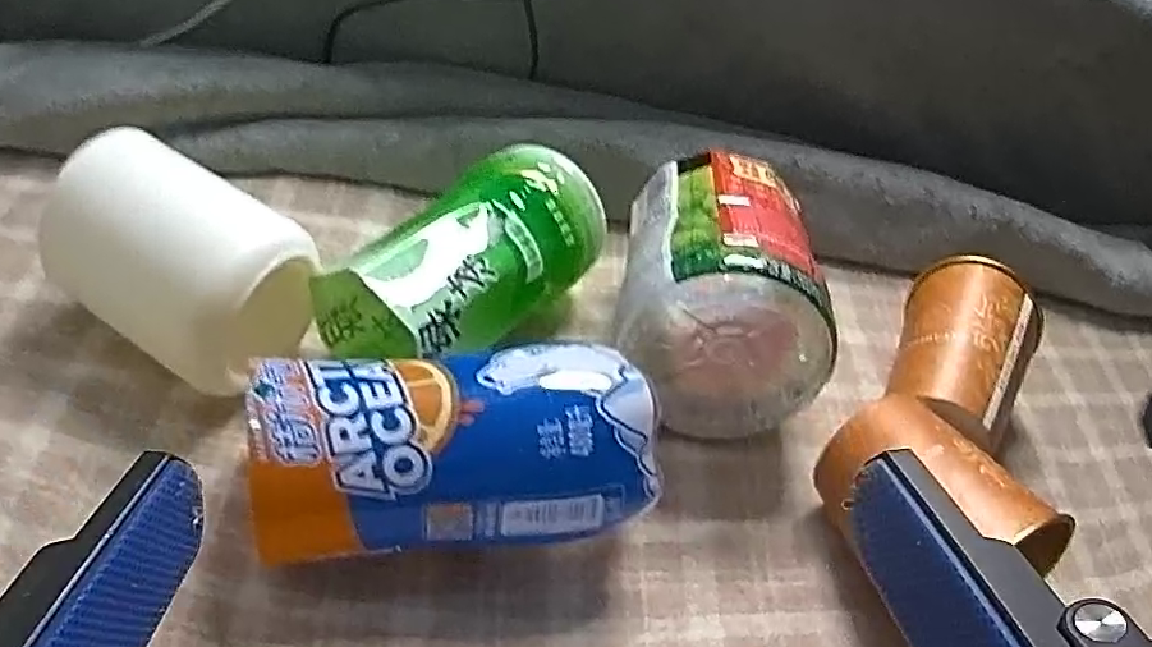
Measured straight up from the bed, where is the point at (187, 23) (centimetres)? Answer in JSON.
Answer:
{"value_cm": 5.8}
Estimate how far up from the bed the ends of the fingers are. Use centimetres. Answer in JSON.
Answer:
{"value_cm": 12.3}
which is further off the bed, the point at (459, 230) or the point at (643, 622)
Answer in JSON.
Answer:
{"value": "point at (459, 230)"}
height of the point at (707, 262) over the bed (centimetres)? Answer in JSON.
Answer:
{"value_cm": 7.7}
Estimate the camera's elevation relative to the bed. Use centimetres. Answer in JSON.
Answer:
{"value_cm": 22.7}
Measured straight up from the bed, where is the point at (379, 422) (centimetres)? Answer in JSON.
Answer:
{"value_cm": 5.6}
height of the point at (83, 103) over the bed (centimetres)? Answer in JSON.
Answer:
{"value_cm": 3.6}
